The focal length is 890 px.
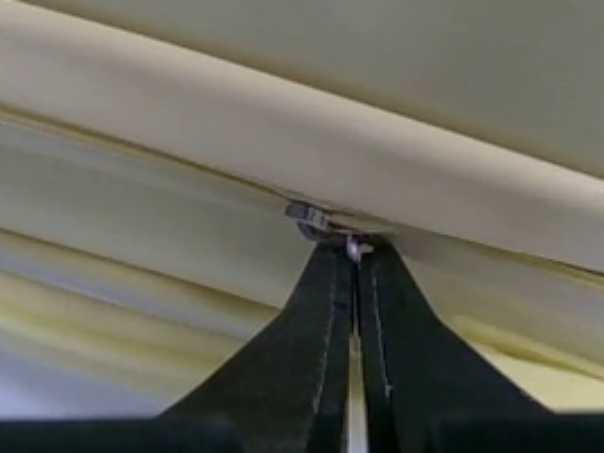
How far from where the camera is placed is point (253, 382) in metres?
0.089

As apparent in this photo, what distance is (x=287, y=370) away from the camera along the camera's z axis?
0.092 meters

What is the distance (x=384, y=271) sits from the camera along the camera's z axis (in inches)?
4.97

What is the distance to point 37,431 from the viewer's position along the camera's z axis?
35mm

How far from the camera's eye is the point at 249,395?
8.5 centimetres
